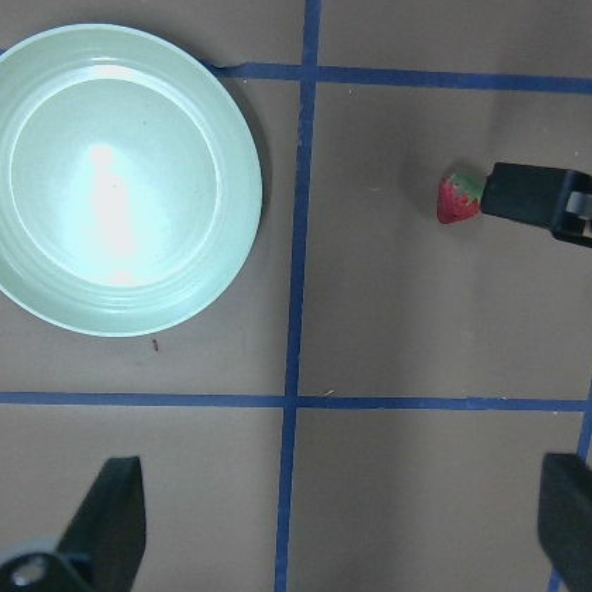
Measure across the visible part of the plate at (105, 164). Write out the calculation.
Actual span ≈ 19.5 cm
Edges: (105, 26), (105, 334)
Span in the image = 334 - 26 = 308 px
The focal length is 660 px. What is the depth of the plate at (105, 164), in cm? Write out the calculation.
Depth = focal length * actual span / span in the image = 660 * 19.5 / 308 = 41.8 cm
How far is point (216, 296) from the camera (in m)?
0.44
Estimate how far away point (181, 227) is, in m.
0.45
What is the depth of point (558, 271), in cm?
47.9
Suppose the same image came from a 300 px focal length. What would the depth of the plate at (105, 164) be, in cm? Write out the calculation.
Depth = focal length * actual span / span in the image = 300 * 19.5 / 308 = 19.0 cm
